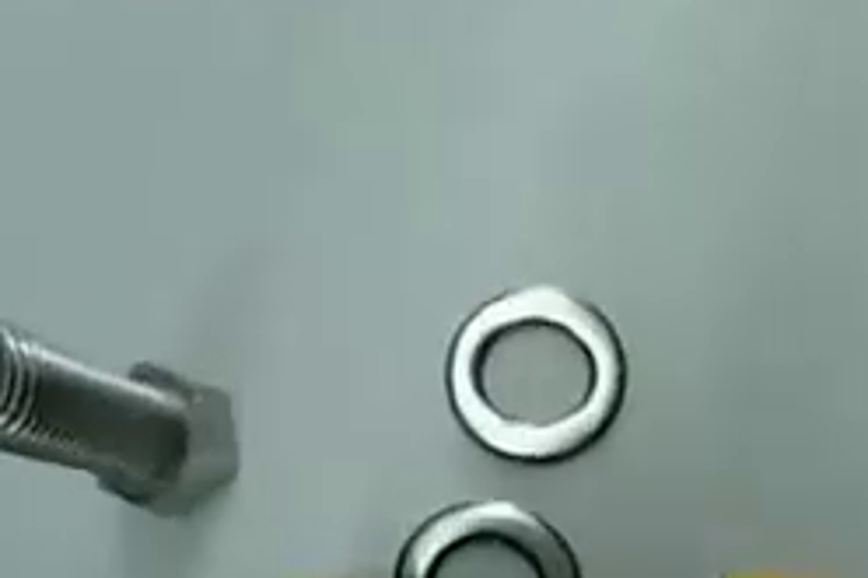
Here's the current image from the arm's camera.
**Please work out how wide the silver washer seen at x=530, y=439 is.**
approx. 3.6 centimeters

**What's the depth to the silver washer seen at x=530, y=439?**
approx. 14.4 centimeters

